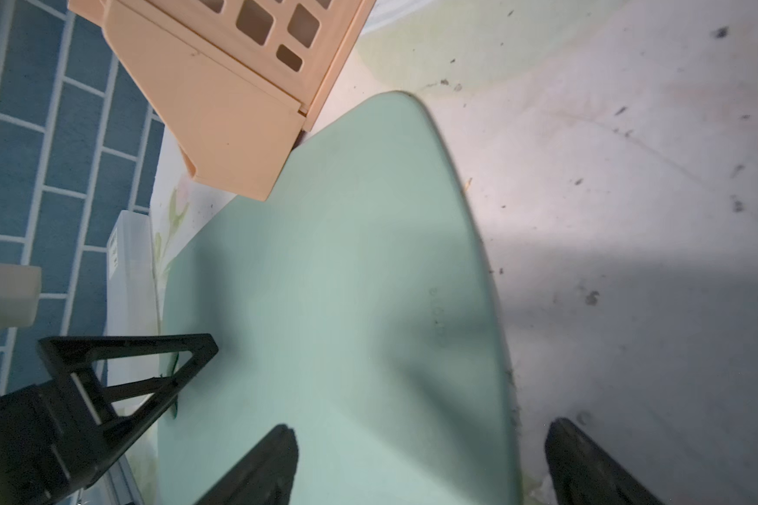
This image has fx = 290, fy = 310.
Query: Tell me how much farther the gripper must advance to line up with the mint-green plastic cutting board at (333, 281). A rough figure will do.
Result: Roughly 3 inches
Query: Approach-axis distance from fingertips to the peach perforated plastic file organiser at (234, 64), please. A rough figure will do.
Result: Roughly 4 inches
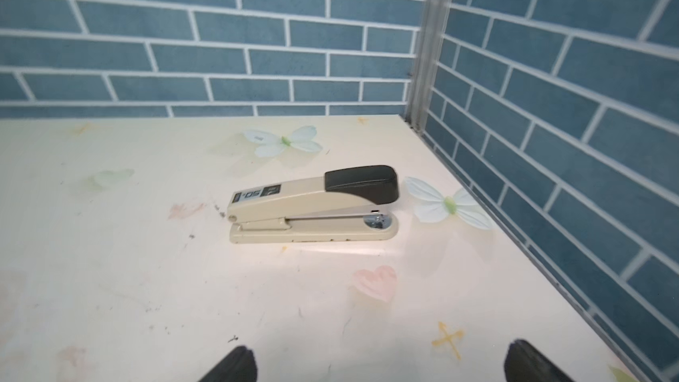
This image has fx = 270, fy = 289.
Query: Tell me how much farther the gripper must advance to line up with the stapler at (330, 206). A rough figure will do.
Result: Roughly 6 inches
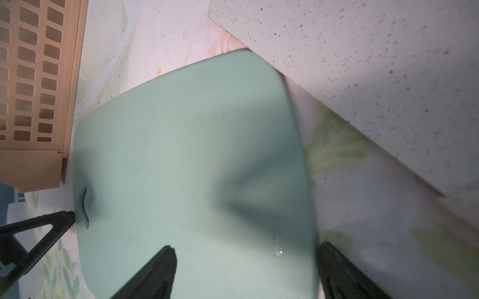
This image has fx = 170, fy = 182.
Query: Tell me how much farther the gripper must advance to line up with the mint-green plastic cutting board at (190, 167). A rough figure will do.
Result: Roughly 2 inches
